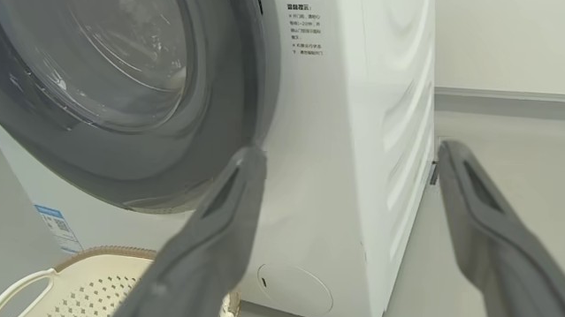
### Of point [125, 73] and point [384, 101], which sits deeper in the scene?
(A) point [384, 101]
(B) point [125, 73]
B

### please estimate depth for point [355, 210]
(A) 46.8 cm
(B) 23.1 cm
(C) 94.7 cm
A

### Which is closest to the camera between point [100, 273] and point [372, 105]?
(A) point [100, 273]
(B) point [372, 105]
B

### Tell me how far it is between point [355, 210] and point [125, 73].
(A) 63.6 cm
(B) 112.5 cm
(C) 35.9 cm
C

### How far is point [89, 139] from where the picture was taken?
(A) 28.5 cm
(B) 57.4 cm
B

### Quick one: depth of point [119, 81]?
(A) 61.5 cm
(B) 89.0 cm
A

### What distance separates point [119, 81] from point [384, 101]?
(A) 16.4 cm
(B) 3.4 cm
(C) 35.8 cm
(D) 7.5 cm
C

